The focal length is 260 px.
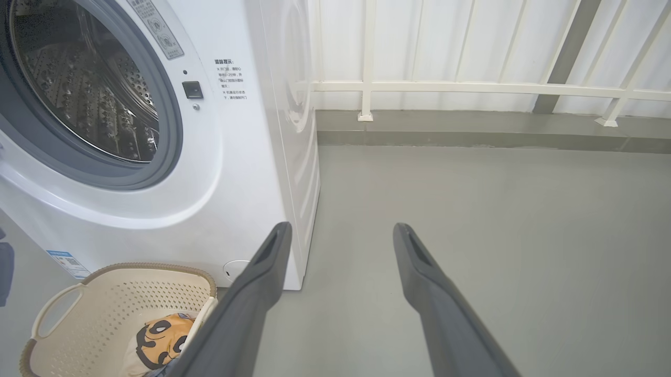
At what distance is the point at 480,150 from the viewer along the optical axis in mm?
1105

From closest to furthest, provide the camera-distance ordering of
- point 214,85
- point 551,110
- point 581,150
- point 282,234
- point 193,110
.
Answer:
1. point 282,234
2. point 214,85
3. point 193,110
4. point 581,150
5. point 551,110

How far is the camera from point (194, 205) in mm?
454

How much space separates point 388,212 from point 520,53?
0.97 metres

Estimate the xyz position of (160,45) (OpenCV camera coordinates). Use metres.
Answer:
(-0.208, -0.196, 0.303)

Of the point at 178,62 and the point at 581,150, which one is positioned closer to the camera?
the point at 178,62

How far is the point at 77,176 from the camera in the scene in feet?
1.45

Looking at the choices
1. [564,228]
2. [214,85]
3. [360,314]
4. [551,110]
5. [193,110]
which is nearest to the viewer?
[214,85]

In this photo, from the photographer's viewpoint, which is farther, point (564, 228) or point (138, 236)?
point (564, 228)

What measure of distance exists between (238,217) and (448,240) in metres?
0.57

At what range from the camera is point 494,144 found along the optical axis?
1.12 m

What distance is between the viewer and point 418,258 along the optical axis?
3.55 inches

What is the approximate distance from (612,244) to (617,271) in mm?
104

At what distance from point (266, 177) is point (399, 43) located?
42.09 inches

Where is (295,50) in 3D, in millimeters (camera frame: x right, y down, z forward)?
(-69, -291, 471)

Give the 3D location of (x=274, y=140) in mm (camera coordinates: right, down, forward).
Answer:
(-85, -99, 371)

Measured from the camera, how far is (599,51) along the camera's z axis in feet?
3.14

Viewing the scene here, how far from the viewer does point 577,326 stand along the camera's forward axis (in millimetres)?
528

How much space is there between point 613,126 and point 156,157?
1.72 metres

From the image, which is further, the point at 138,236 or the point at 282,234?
the point at 138,236

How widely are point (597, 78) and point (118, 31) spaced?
160.5 cm

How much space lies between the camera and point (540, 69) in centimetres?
112.7

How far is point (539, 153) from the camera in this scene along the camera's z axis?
42.04 inches
